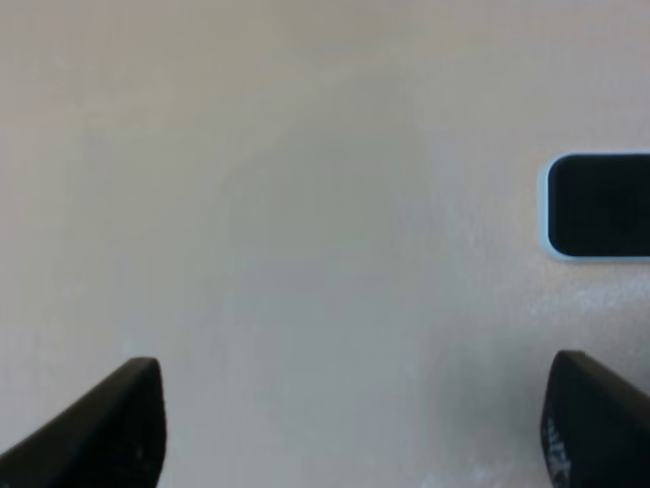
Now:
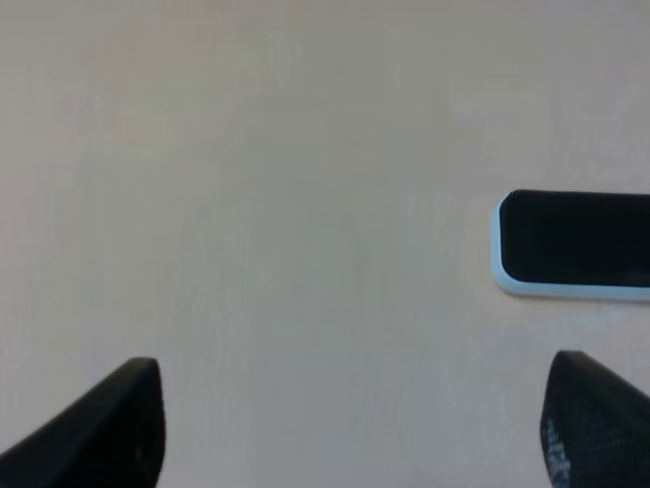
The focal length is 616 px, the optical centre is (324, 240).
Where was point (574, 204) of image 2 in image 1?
[633, 166]
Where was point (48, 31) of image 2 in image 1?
out of view
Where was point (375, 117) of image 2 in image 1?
[406, 61]
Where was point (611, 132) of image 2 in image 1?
out of view
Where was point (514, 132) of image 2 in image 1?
[568, 69]
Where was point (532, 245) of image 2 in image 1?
[583, 216]
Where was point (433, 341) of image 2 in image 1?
[474, 314]
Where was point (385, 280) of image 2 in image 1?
[423, 253]
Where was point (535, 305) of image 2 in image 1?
[583, 272]
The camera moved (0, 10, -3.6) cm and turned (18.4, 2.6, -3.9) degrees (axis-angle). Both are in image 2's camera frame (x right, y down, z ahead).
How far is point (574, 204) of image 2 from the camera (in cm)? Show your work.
Same point in image 1: (633, 166)
Lens distortion: small
Without the rotation = (633, 166) rotated by (-18.4, -2.6, 3.9) degrees = (601, 386)
Disparity in y = 386 − 204 = 182 px
Pixels from centre = 386 − 240 = 146 px
Depth = (focal length × move down − pixels from centre × move ahead) ÷ disparity = (616 × 10 − 146 × (-3.6)) ÷ 182 = (6160 − (-525.6)) ÷ 182 = 6685.6 ÷ 182 = 36.7 cm
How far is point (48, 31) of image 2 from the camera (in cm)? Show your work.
Same point in image 1: out of view, so can't triangulate
Depth by eye ≈ 44.0 cm
